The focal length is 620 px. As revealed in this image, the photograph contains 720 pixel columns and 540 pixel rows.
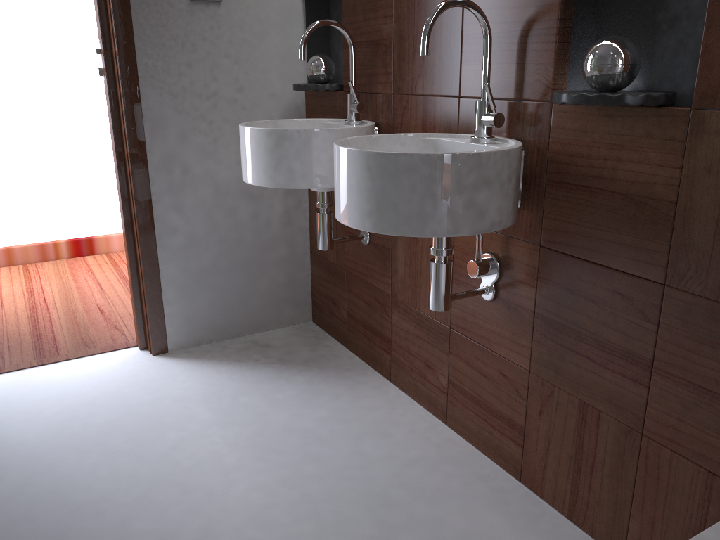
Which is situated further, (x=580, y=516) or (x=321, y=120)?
(x=321, y=120)

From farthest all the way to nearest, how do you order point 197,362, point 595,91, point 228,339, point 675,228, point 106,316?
point 106,316 > point 228,339 > point 197,362 > point 595,91 > point 675,228

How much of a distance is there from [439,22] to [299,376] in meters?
1.24

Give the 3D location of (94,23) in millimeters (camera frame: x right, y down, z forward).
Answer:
(-1430, -1328, 3359)

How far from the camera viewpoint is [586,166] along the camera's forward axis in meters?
1.27

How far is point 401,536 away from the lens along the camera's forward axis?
143 cm

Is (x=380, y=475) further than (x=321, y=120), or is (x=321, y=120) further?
(x=321, y=120)

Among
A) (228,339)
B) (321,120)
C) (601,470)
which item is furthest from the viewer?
(228,339)

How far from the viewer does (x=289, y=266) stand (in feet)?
8.33

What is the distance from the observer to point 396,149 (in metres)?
1.57

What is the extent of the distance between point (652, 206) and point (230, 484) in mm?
1198

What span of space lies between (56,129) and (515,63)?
9.35 ft

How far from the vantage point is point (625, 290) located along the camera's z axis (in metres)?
1.24

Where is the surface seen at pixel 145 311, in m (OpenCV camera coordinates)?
(-0.80, 0.15, 2.32)

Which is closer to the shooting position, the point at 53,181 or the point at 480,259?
the point at 480,259

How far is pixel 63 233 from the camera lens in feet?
11.7

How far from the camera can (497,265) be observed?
5.07 ft

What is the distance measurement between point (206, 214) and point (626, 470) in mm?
1637

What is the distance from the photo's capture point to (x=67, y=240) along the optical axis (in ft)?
11.7

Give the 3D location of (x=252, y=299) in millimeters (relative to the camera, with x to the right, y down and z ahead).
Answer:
(-429, 120, 2498)

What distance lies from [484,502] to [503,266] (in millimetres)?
586

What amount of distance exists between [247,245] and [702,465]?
1.73m

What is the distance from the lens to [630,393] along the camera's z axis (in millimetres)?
1263
